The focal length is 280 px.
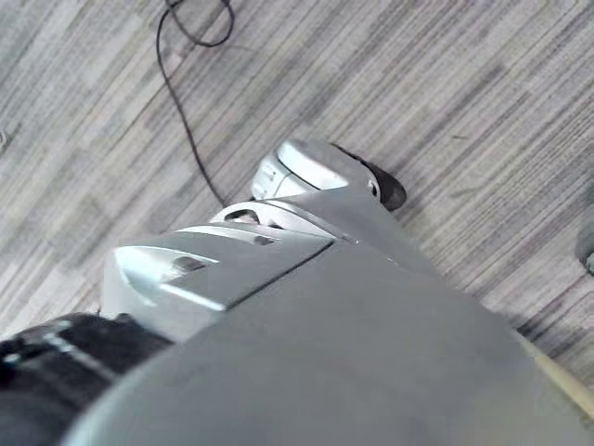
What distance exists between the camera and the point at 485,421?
8.1 cm

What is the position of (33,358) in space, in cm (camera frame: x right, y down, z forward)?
(-7.0, 3.3, 7.1)

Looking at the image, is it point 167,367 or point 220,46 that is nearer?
point 167,367

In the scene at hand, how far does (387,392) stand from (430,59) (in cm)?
61.1

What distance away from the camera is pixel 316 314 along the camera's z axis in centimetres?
9.9

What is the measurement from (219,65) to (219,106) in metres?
0.07

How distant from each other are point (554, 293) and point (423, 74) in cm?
50.3

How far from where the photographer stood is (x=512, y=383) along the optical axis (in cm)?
10.2

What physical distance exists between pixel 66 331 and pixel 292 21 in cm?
61.4

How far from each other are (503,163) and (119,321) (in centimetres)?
65.1

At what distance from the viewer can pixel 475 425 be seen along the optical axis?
3.09 inches

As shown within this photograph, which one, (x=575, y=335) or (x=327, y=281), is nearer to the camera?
(x=327, y=281)

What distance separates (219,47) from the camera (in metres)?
0.54

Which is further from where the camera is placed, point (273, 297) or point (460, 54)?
point (460, 54)

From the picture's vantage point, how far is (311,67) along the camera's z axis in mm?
536

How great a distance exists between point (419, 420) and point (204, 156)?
0.58m

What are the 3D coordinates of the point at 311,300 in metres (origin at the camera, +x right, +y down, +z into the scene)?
(0.002, 0.026, 0.106)

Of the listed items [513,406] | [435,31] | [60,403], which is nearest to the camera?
[60,403]

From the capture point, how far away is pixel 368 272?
0.13 m

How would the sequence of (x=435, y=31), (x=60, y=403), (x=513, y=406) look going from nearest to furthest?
(x=60, y=403)
(x=513, y=406)
(x=435, y=31)

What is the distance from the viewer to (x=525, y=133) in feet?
1.74

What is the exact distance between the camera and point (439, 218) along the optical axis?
568 mm

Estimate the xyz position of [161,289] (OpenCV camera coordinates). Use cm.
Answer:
(-6.8, 2.8, 13.3)
